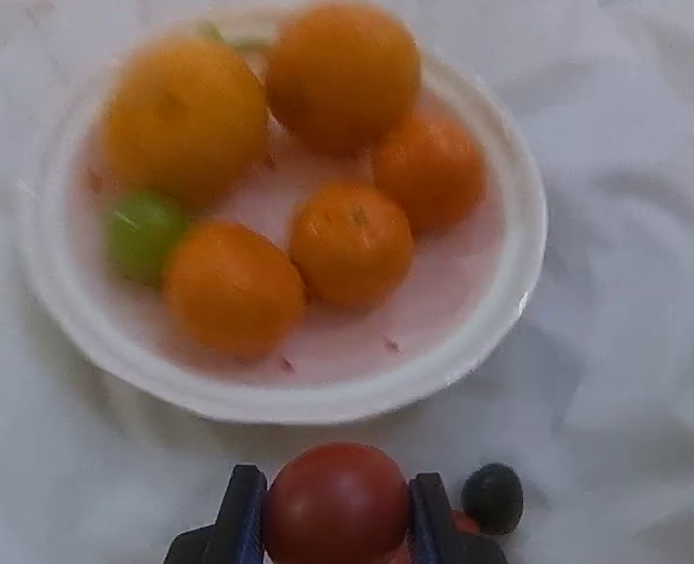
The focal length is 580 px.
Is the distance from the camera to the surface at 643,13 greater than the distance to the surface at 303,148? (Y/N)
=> Y
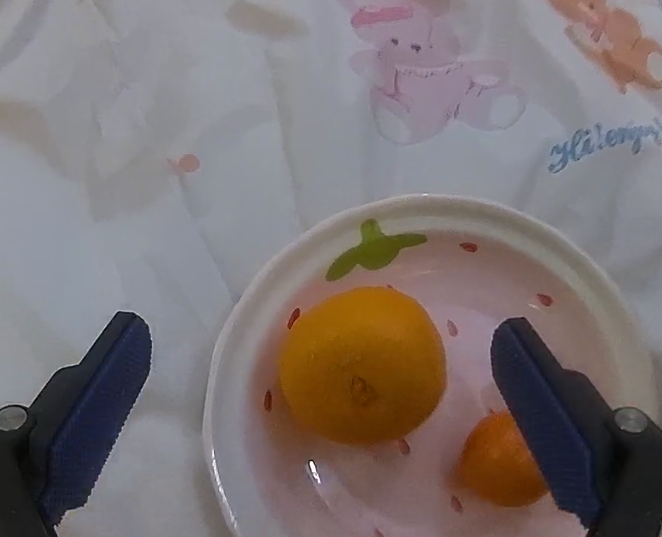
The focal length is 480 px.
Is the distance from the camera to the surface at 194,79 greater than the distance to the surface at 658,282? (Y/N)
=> Y
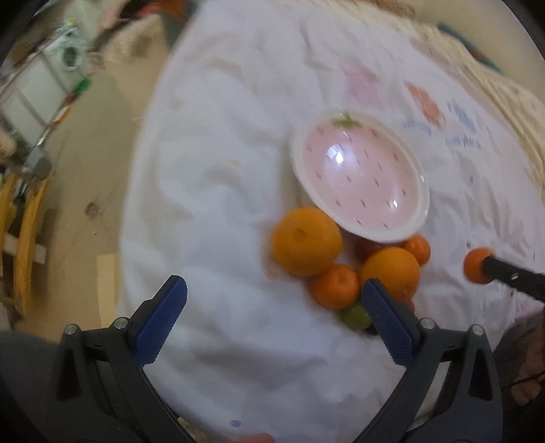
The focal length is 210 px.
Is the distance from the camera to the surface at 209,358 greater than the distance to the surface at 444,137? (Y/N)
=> N
